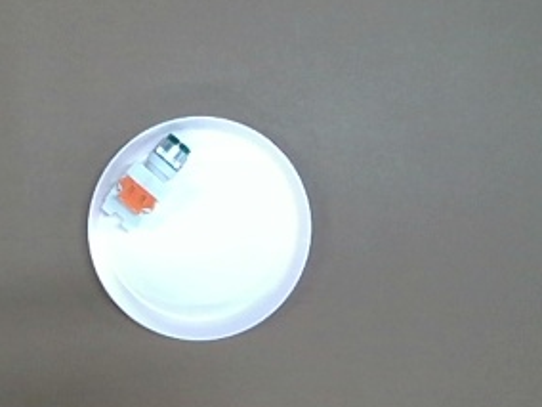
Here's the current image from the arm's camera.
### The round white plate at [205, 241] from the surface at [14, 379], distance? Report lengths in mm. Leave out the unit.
205

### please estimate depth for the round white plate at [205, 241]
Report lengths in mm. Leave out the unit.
625

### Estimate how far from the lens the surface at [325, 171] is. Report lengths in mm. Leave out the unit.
642

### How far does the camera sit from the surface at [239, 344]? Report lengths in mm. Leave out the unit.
634

